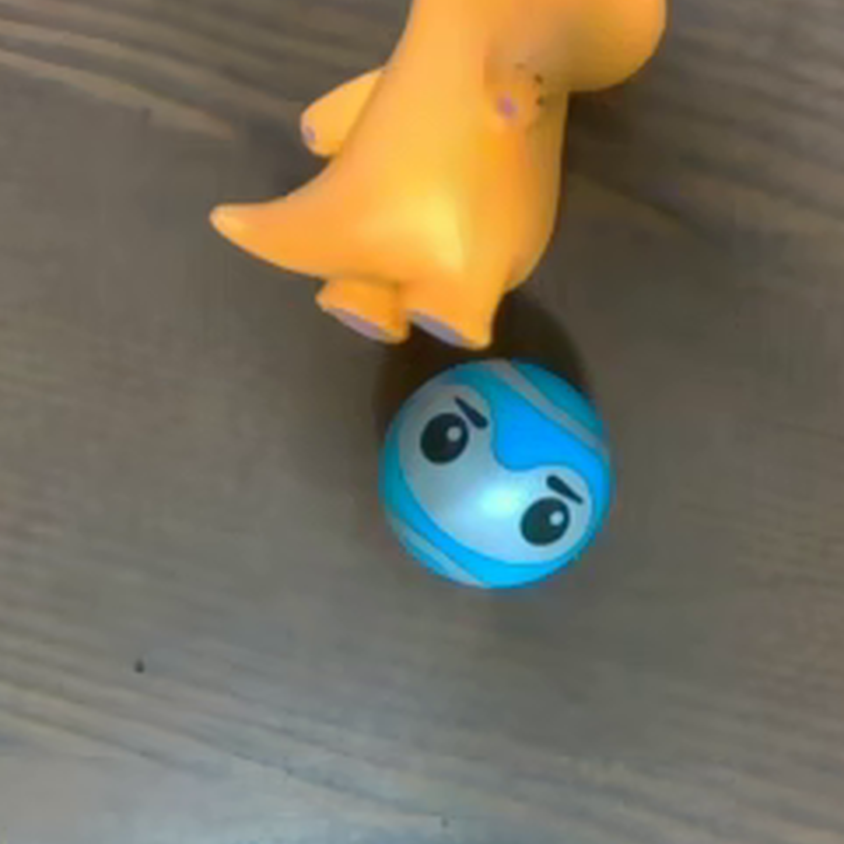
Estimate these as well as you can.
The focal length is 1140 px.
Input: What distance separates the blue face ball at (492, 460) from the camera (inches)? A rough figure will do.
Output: 10 inches.
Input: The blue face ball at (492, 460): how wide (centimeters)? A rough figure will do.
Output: 6 centimeters.
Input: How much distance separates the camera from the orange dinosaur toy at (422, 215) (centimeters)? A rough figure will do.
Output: 28 centimeters.
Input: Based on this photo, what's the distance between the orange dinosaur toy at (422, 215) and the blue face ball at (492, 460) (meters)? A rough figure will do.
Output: 0.06 meters.
